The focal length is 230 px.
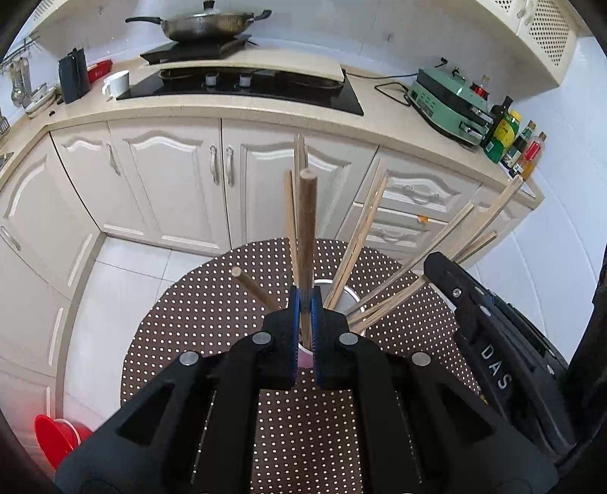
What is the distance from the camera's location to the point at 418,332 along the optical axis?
0.317m

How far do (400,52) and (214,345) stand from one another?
1.155 metres

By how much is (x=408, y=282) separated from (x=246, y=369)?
0.368 m

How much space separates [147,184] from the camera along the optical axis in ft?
2.163

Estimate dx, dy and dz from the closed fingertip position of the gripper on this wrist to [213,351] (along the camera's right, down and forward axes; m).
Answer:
(-0.116, 0.112, 0.123)

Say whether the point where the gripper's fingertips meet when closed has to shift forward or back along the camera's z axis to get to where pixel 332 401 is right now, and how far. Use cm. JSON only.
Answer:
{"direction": "forward", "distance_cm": 11.2}

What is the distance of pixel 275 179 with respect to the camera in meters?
0.644

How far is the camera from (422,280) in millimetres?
146

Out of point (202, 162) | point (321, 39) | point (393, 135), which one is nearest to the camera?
point (393, 135)

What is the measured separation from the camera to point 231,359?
66 mm

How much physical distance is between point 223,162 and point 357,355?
62.7 cm

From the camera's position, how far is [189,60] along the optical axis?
45.6cm

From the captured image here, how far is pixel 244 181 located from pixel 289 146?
18.1cm

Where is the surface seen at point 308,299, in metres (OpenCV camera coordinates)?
(0.002, 0.033, 0.116)

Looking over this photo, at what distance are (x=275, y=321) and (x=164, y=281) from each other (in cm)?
107.2

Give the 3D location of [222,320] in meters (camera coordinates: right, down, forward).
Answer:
(-0.109, 0.112, 0.280)

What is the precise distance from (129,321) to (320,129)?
1.078 m

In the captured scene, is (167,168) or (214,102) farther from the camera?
(167,168)

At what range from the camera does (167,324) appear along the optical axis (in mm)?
257

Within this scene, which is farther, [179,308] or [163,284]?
[163,284]

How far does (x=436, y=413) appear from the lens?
0.041 meters

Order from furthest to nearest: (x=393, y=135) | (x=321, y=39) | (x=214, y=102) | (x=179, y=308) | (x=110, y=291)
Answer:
(x=110, y=291)
(x=321, y=39)
(x=393, y=135)
(x=214, y=102)
(x=179, y=308)

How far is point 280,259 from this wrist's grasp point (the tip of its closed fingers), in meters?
0.226

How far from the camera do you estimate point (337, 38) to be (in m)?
0.704

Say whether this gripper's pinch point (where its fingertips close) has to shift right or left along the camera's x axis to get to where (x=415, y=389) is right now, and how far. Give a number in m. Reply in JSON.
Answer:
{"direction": "right", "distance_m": 0.034}

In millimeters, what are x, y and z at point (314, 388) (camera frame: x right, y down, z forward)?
(12, 194, 250)

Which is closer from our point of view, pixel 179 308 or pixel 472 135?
pixel 179 308
